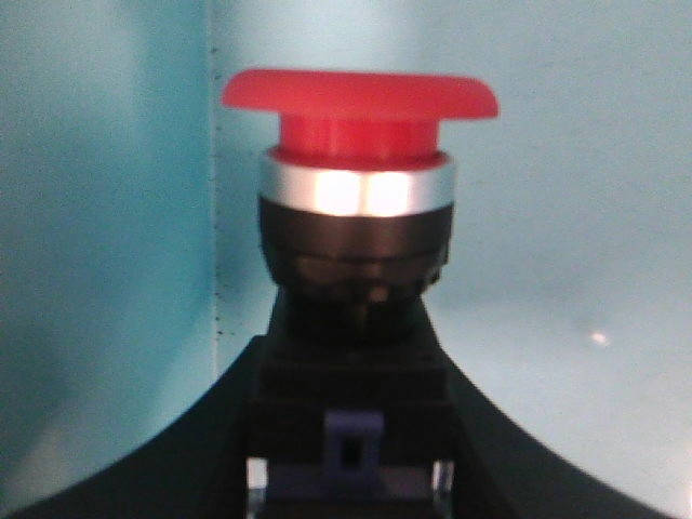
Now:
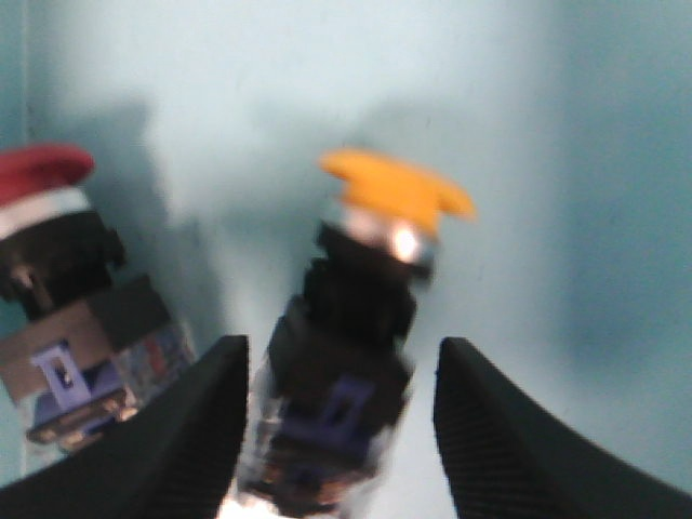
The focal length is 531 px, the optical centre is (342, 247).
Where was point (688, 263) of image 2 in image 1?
out of view
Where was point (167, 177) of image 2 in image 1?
hidden
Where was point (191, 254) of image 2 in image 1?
hidden
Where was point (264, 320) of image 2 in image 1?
hidden
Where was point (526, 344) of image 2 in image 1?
out of view
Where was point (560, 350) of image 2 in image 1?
out of view
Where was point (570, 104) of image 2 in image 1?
out of view
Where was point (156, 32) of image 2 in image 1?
out of view
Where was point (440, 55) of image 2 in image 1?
out of view
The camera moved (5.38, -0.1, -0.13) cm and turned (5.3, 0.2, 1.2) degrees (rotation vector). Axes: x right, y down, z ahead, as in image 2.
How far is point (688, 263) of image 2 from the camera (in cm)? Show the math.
Match in image 1: out of view, so can't triangulate
Estimated depth ≈ 15.5 cm
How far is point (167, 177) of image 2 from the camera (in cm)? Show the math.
Match in image 1: hidden, so can't triangulate
Estimated depth ≈ 17.1 cm
